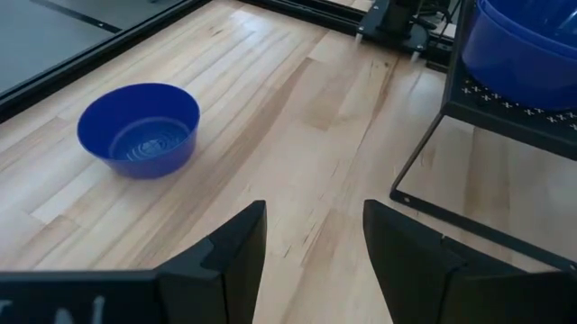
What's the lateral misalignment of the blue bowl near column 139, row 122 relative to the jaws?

left by 19.6 centimeters

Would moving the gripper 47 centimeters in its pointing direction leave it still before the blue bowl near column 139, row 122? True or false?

false

